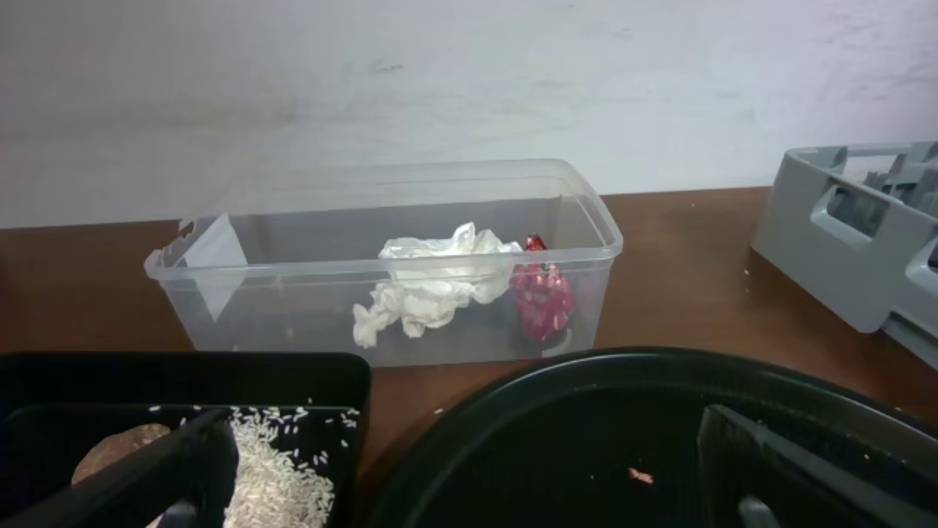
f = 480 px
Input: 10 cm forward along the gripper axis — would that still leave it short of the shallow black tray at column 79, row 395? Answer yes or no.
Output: Yes.
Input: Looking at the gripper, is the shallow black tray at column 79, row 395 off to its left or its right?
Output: Left.
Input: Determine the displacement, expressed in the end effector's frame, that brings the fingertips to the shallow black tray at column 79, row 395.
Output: 26.9 cm left / 15.0 cm down / 18.1 cm forward.
